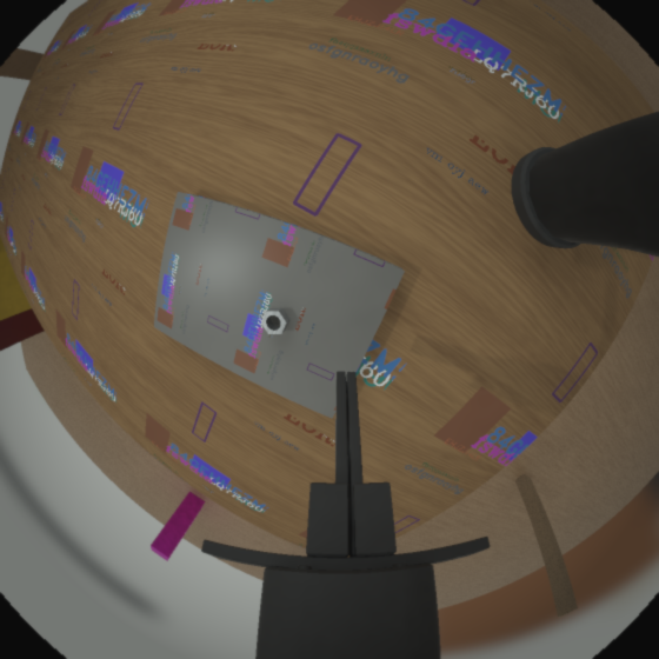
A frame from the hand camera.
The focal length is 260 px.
**Question:** Measure how far the nut at pixel 271,325 and the book at pixel 258,275 are from each other. Give it in inches. Number only.
**Answer:** 1.7

**Question:** Measure how far pixel 281,377 and pixel 160,254 are from each other. Give it in inches. Number only.
**Answer:** 7.5

**Question:** Measure how far pixel 372,359 and pixel 415,199 are from each other. Give it in inches. Number only.
**Answer:** 5.6

**Question:** Measure how far pixel 232,128 and pixel 443,226 are from each other. Give it in inches. Number only.
**Answer:** 8.4

**Question:** How far off is the book at pixel 258,275 from whoever took this picture (inches)? Number only.
**Answer:** 8.1

**Question:** Quick sanity check: pixel 160,254 more than 22 inches out from the camera? Return a boolean.
**Answer:** False

